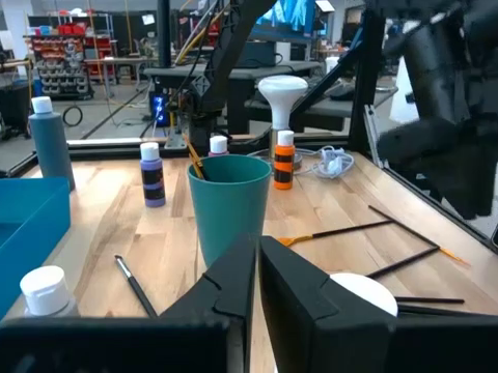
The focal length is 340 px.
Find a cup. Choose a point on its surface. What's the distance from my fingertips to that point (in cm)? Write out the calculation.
Where the fingertips would meet: pixel (256, 248), depth ≈ 11.0 cm
Cup: pixel (229, 197), depth ≈ 33.7 cm
Forward = object depth - fingertip depth = 33.7 - 11.0 = 22.7 cm
Right of the fingertips ≈ -0.5 cm
Down from the fingertips ≈ -1.1 cm
Distance = sqrt(forward^2 + right^2 + down^2) = sqrt(22.7^2 + (-0.5)^2 + (-1.1)^2) = 22.7 cm
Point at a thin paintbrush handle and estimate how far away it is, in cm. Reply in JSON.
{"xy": [421, 255], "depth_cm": 40.9}
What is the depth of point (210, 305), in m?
0.06
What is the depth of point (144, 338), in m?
0.04
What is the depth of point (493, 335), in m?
0.04
